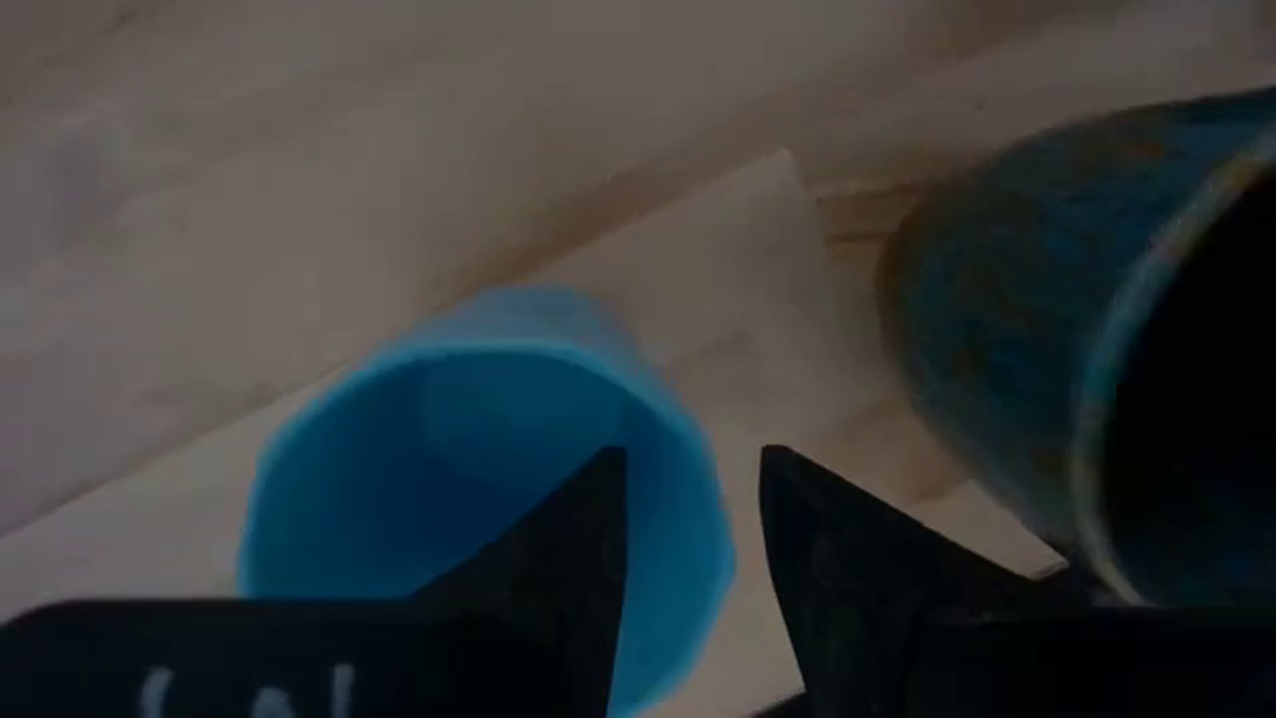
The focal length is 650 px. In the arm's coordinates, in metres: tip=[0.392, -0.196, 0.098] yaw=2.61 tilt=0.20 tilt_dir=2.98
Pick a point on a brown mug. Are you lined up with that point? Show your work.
Brown mug: pixel (1079, 342)
Spot straight below the gripper: (614, 334)
Error right in the image: about 0.065 m
Error up in the image: about 0.021 m
Image right, in the arm's axes = (cos(yaw), sin(yaw)) = (cos(2.61), sin(2.61)) = (-0.862, 0.507)
Image up, in the arm's axes = (-sin(yaw), cos(yaw)) = (-0.507, -0.862)
Move = error right * image right + error up * image up = 0.065 * (-0.862, 0.507) + 0.021 * (-0.507, -0.862) = (-0.067, 0.015) m
New position = tip + move = (0.392, -0.196) + (-0.067, 0.015) = (0.325, -0.181) m
Length of the move = sqrt((-0.067)^2 + 0.015^2) = 0.069 m
Lined up (within 0.02 m)? 0.069 >= 0.02, so no
